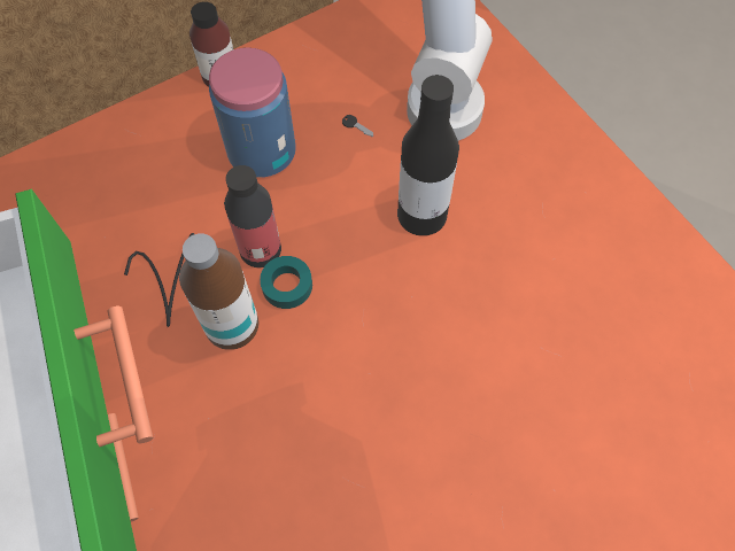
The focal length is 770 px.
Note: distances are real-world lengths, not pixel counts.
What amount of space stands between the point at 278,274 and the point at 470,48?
0.334m

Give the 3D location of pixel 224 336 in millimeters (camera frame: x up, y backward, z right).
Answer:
(-64, -808, -150)

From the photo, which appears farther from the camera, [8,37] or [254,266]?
[8,37]

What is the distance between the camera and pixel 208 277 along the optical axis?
710mm

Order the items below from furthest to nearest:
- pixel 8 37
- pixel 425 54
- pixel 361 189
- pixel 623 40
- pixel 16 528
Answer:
pixel 623 40 > pixel 8 37 > pixel 361 189 > pixel 425 54 > pixel 16 528

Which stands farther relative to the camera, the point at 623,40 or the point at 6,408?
the point at 623,40

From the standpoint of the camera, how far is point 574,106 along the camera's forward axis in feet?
3.239

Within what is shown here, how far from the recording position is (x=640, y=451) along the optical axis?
79.1cm

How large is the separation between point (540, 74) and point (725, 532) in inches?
23.51

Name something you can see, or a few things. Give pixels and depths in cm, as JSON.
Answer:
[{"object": "bottle", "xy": [252, 217], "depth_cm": 78.8}]

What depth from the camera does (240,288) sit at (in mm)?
746

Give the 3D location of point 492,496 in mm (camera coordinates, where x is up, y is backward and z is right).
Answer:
(-224, -772, 126)

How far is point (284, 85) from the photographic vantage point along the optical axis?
2.769ft

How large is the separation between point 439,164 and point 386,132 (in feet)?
0.692

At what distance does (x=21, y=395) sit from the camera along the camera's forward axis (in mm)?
585

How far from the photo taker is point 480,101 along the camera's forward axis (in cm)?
94.7

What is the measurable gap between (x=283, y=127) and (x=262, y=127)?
0.109ft

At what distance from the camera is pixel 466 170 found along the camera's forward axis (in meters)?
0.944
